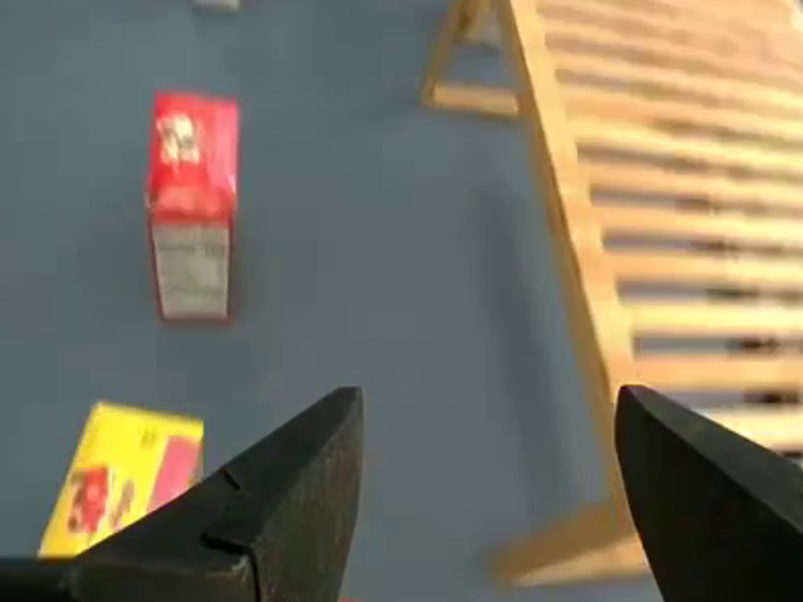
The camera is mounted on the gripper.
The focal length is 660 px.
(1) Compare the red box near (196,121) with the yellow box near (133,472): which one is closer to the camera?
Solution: yellow box
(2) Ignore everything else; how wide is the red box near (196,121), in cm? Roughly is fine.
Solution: 4
